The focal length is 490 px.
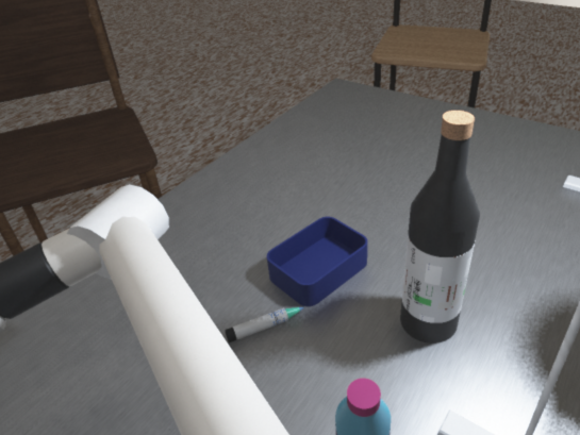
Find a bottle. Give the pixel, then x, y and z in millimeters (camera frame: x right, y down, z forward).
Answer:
(441,238), at (162, 23, 515)

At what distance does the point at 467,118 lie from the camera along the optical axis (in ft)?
1.517

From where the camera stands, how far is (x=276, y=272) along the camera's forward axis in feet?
2.308

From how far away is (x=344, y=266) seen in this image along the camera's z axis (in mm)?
696

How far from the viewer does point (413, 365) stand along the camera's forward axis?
1.968 feet

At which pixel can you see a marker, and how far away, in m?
[260, 323], 0.652 m

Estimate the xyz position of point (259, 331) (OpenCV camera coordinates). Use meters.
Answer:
(-0.040, 0.150, 0.655)

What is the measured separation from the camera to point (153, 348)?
363 mm

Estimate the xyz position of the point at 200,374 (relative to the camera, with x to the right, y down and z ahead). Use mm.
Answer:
(-56, 100, 321)

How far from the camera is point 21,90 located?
59.22 inches

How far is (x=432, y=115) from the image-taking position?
110.6 cm

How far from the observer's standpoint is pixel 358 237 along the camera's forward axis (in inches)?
29.14

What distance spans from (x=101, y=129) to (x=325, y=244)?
103.0 cm

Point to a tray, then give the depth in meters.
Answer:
(317, 260), 0.756 meters
